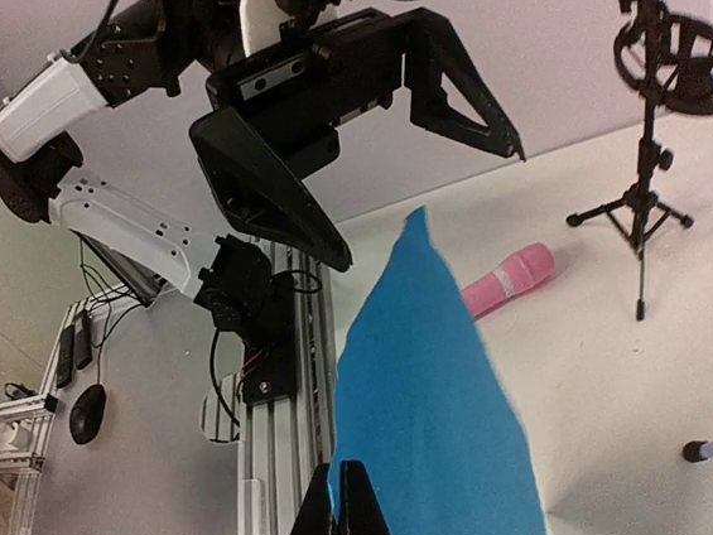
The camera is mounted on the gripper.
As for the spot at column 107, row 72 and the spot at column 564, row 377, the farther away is the spot at column 564, row 377.
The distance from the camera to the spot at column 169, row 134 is 21.7 inches.
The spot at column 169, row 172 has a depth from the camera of 23.3 inches.
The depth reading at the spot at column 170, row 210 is 25.2 inches.
